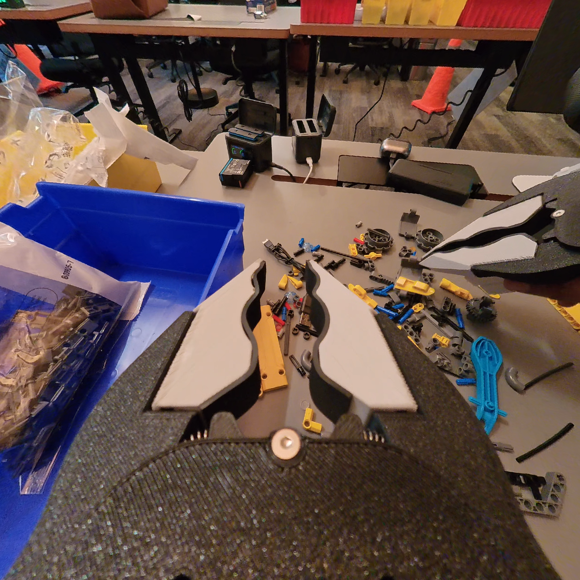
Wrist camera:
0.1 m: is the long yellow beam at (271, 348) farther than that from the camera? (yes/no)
yes
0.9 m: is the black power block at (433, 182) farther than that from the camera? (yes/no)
no
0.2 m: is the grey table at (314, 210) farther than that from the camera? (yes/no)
yes
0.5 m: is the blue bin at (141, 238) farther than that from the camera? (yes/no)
no
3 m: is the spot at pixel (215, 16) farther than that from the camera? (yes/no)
no
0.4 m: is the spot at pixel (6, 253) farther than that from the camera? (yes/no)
no
